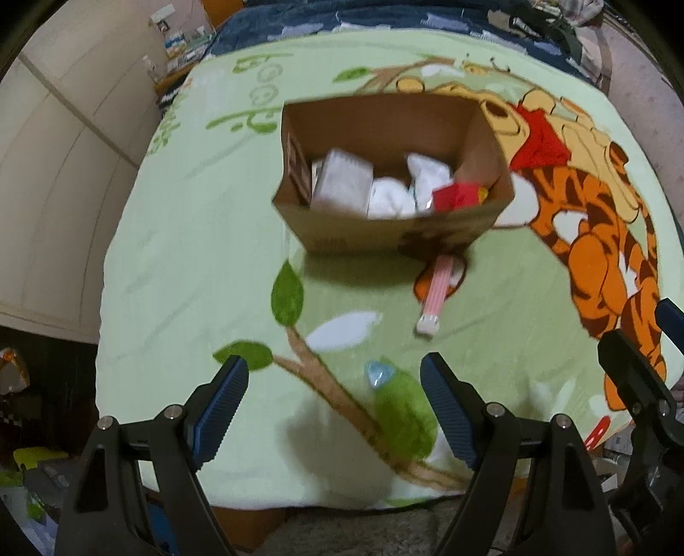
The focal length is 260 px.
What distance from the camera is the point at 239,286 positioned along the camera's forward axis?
14.90 inches

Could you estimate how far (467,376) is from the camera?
0.961ft

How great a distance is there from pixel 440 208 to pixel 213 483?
527 mm

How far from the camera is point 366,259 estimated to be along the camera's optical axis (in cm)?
35.5

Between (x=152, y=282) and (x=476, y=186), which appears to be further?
(x=152, y=282)

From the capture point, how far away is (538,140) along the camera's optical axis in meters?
0.33

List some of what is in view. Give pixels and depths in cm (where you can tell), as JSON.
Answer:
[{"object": "white wardrobe wall", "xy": [56, 141]}, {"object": "floor", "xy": [63, 381]}, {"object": "brown cardboard box", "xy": [478, 132], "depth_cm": 23.7}, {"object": "small red carton", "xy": [455, 197], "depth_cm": 25.0}]

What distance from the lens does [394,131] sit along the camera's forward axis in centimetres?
28.3

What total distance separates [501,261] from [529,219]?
94 millimetres

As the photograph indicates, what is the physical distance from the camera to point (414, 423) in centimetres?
28.8

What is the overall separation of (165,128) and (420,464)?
0.96m

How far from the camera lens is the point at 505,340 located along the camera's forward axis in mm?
292

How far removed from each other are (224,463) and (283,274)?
314 millimetres

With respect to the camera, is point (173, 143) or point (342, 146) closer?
point (342, 146)

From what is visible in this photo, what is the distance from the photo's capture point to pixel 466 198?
0.24 metres

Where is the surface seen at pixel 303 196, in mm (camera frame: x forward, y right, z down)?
(284, -41, -105)

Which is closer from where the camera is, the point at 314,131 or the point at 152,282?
the point at 314,131

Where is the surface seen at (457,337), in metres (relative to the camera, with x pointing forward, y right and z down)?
(0.308, 0.150, 0.061)
